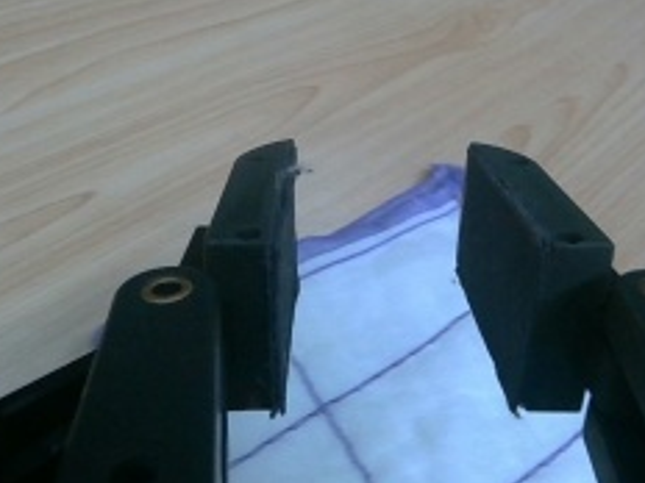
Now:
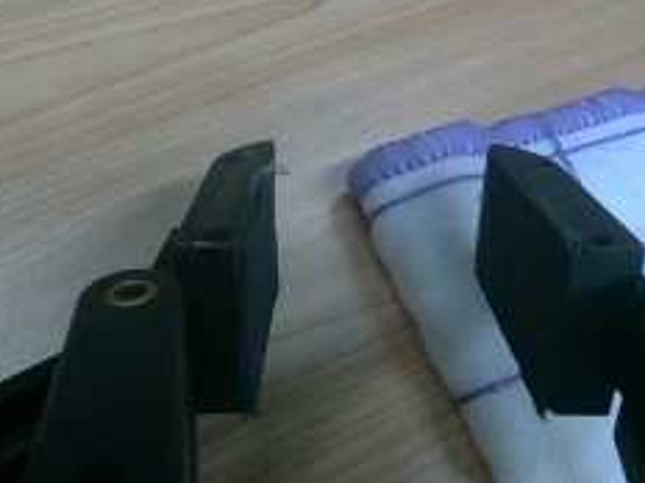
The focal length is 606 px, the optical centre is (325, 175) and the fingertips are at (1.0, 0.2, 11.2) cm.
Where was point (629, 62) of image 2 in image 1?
[341, 202]
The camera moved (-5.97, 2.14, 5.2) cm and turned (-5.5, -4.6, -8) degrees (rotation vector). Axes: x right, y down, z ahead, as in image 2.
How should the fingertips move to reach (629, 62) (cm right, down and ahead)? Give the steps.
Same point in image 1: (341, 202)
Lens distortion: small
With the camera's turn undone = (341, 202) rotated by (5.5, 4.6, 8) degrees = (390, 149)
Shift in x = 390 - 629 = -239 px
Pixels from centre = 390 - 325 = 65 px
Depth = (focal length * move right - pixels from centre * move ahead) / shift = (606 * (-5.97) - 65 * 5.2) / (-239) = (-3617.82 - 338) / (-239) = -3955.82 / (-239) = 16.6 cm
Right of the camera = (x - centre x) * depth / focal length = (629 - 325) * 16.6 / 606 = 8.3 cm
Down from the camera = (y - centre y) * depth / focal length = (62 - 175) * 16.6 / 606 = -3.1 cm
From the fingertips = (right, down, depth) - fingertips = (8.3, -3.1, 16.6) - (1.0, 0.2, 11.2) = (7.3, -3.3, 5.4) cm
Would closing now pinch that exact spot? no
